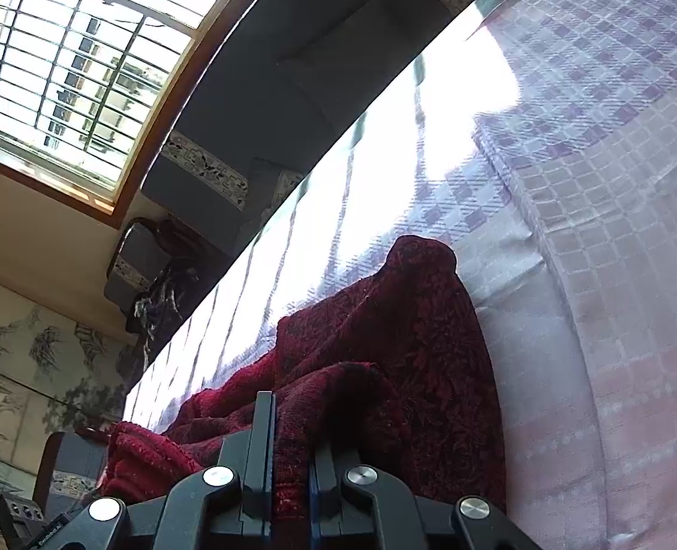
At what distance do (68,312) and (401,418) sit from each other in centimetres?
221.7

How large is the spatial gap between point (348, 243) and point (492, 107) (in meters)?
0.15

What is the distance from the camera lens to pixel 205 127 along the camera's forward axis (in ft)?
3.62

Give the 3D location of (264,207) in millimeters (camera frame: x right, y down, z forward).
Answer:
(-244, -229, 1205)

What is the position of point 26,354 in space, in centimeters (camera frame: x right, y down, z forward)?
(-168.9, 40.4, 144.5)

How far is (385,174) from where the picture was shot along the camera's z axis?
288 mm

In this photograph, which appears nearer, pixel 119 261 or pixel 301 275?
pixel 301 275

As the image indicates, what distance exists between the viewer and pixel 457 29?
0.30 metres

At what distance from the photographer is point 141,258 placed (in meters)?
1.47

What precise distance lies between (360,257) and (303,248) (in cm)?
9.7

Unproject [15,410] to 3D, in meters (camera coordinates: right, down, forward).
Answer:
(-1.707, 0.697, 1.304)

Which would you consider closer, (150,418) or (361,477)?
(361,477)

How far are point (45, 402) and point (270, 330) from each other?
6.508 feet

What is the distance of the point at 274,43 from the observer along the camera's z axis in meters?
0.90

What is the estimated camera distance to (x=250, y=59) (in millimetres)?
937

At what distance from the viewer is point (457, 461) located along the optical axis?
112 millimetres

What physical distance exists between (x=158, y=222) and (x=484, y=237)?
1588 mm

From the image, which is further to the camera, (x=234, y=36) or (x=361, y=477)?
(x=234, y=36)

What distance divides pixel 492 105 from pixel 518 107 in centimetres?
2.4

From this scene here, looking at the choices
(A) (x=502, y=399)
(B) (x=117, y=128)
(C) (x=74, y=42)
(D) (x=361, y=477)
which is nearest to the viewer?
(D) (x=361, y=477)

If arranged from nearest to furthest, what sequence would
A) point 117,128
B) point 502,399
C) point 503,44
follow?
point 502,399
point 503,44
point 117,128

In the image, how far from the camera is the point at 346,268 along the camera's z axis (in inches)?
10.65

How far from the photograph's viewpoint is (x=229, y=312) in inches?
16.60
